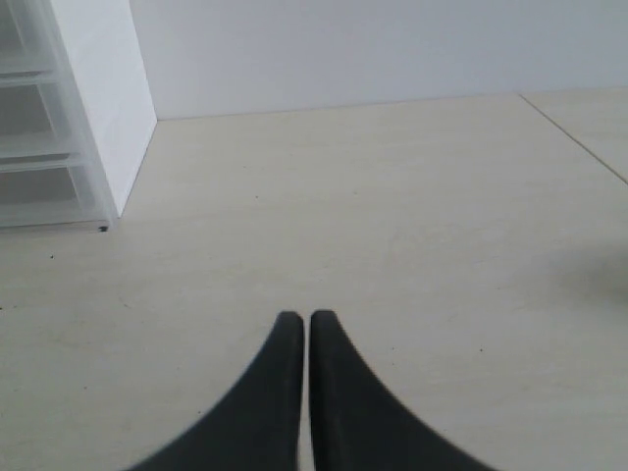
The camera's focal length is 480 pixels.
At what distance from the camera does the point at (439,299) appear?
About 37.1 centimeters.

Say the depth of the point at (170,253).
About 43.0 centimeters.

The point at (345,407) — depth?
About 7.6 centimeters.

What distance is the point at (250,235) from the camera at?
About 44.5 centimeters.

